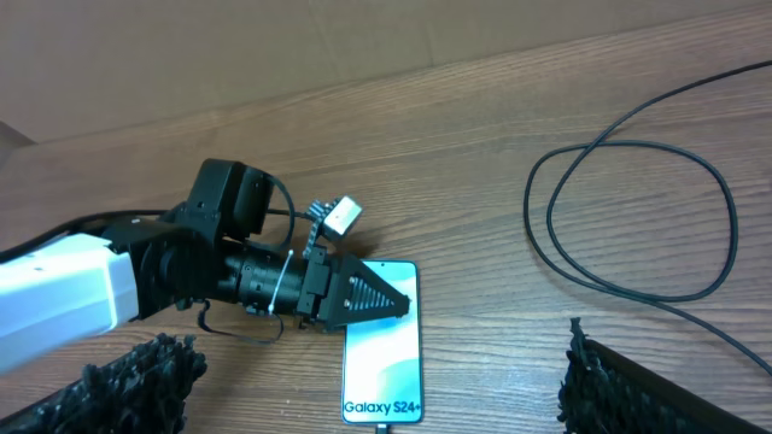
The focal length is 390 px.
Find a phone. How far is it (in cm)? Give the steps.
Location: (381, 399)
Opposite edges: (345, 342), (420, 342)
Size in pixels = 420 - 345 = 75 px
Real size: about 7.8 cm
Depth = focal length * real size / size in pixels = 390 * 7.8 / 75 = 40.6 cm
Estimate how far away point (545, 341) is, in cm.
36.9
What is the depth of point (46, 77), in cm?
64.4
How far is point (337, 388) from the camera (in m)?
0.400
